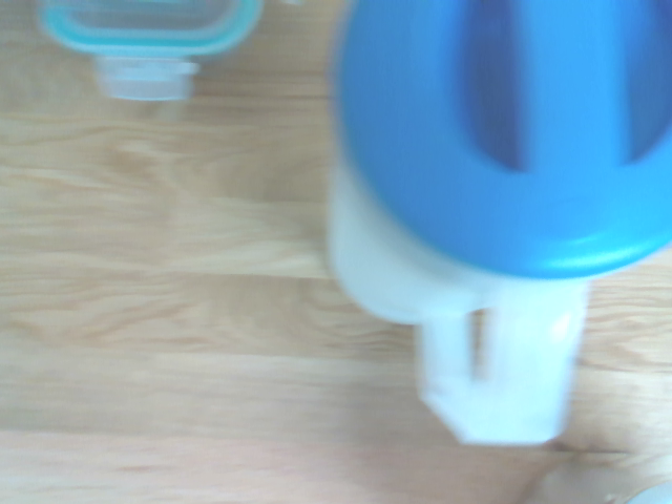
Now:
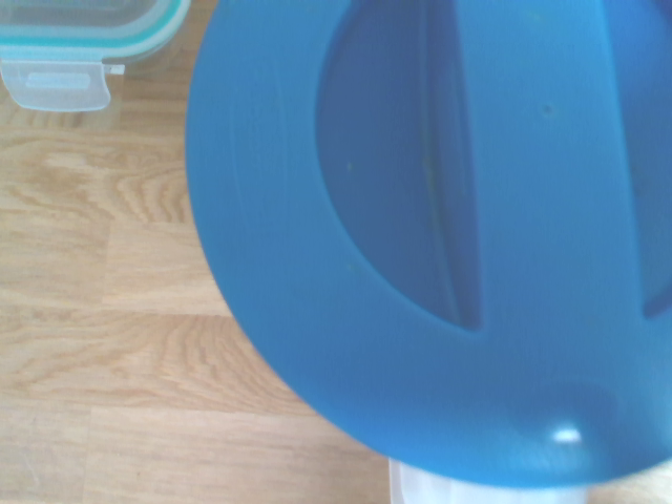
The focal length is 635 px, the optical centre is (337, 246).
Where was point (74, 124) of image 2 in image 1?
[145, 115]
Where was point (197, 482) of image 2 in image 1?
[245, 418]
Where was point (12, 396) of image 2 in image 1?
[85, 342]
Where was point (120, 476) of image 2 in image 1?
[178, 412]
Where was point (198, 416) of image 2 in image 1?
[246, 362]
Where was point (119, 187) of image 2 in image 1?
[182, 168]
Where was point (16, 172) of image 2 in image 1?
[94, 154]
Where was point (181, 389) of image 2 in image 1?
[231, 339]
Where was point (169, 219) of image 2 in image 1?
[225, 195]
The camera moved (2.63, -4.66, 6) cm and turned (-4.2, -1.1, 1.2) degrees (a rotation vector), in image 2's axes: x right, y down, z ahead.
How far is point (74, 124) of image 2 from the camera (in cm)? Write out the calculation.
Match in image 1: (145, 115)
Lens distortion: small
Corrected for the turn = (145, 115) rotated by (4.2, 1.1, -1.2) degrees = (152, 71)
Disparity in x = 152 - 74 = 78 px
Pixels from centre = 152 - 337 = -185 px
Depth = (focal length × move right - pixels from centre × move ahead) / disparity = (635 × 2.63 - (-185) × 6) / 78 = (1670.05 - (-1110)) / 78 = 2780.05 / 78 = 35.6 cm
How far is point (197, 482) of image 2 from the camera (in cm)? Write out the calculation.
Match in image 1: (245, 418)
Lens distortion: small
Corrected for the turn = (245, 418) rotated by (4.2, 1.1, -1.2) degrees = (262, 370)
Disparity in y = 370 - 482 = -112 px
Pixels from centre = 370 - 246 = 124 px
Depth = (focal length × move down - pixels from centre × move ahead) / disparity = (635 × (-4.66) - 124 × 6) / (-112) = (-2959.1 - 744) / (-112) = -3703.1 / (-112) = 33.1 cm
